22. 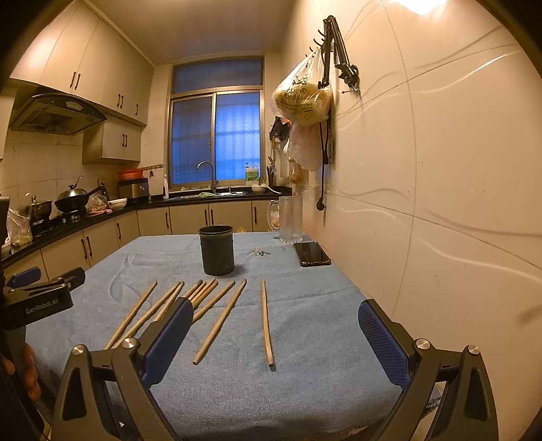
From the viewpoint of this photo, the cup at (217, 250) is 44 centimetres away.
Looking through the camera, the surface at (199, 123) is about 205 centimetres away.
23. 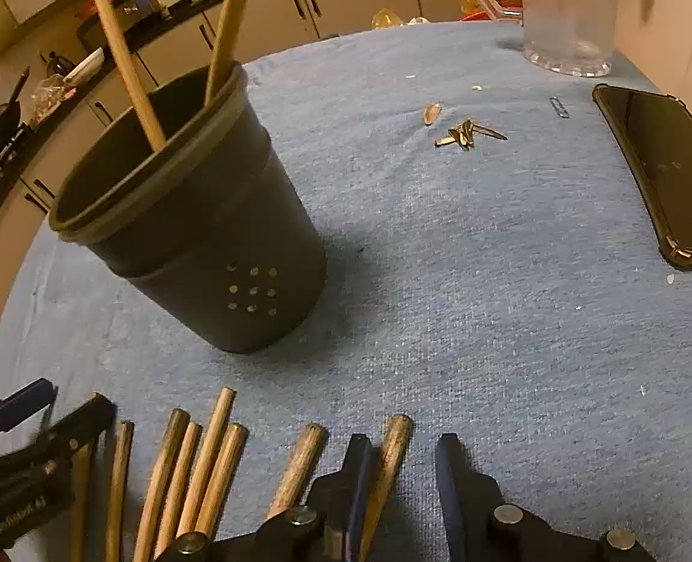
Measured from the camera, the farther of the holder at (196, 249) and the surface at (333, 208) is the surface at (333, 208).
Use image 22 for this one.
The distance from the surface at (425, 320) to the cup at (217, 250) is 46 centimetres.
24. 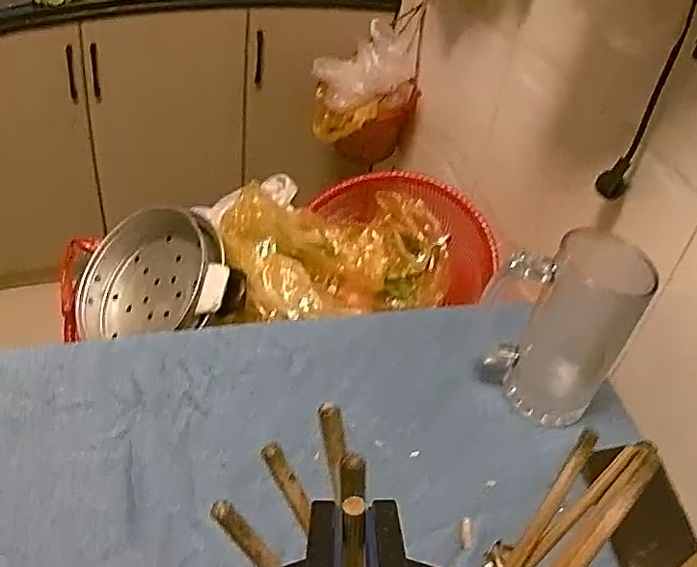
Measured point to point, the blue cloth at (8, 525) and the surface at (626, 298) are 45 centimetres apart.
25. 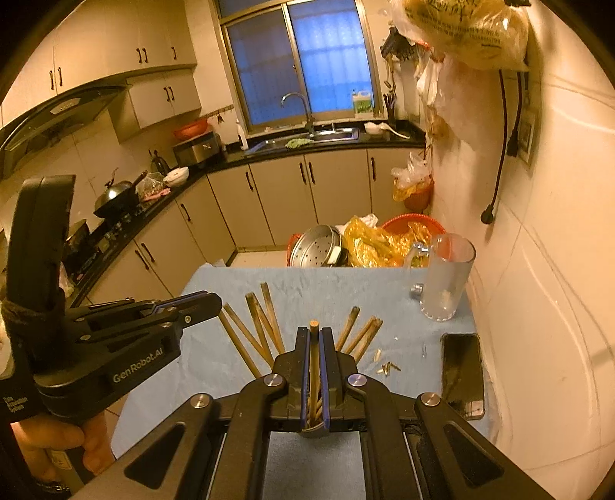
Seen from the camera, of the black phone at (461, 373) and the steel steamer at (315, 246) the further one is the steel steamer.
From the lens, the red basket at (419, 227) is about 82 centimetres away.
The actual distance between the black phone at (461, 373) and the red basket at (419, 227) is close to 64 centimetres.
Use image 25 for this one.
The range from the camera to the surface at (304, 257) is 97 centimetres.
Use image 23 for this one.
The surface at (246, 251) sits 12 centimetres from the camera.
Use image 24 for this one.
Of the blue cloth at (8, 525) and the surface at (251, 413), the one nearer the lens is the blue cloth at (8, 525).
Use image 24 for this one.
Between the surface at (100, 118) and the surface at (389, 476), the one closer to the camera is the surface at (389, 476).
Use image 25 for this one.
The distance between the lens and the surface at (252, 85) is 149 centimetres.
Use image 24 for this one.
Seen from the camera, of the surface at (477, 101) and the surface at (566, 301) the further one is the surface at (477, 101).
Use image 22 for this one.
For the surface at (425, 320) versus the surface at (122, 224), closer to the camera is the surface at (425, 320).
